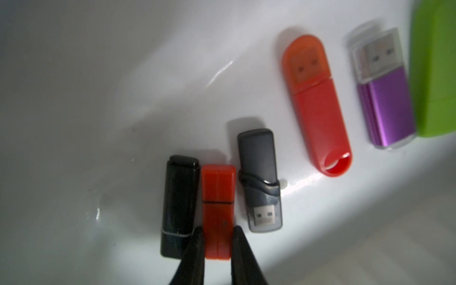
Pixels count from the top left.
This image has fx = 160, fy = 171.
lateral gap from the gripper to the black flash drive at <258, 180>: Right: 1.8 cm
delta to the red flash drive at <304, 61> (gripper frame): Right: 3.5 cm, then up: 8.6 cm, then forward: 1.5 cm
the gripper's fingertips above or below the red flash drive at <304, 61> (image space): Below
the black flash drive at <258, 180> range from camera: 8.1 cm
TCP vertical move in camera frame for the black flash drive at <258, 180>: Up
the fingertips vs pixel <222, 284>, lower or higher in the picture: Higher
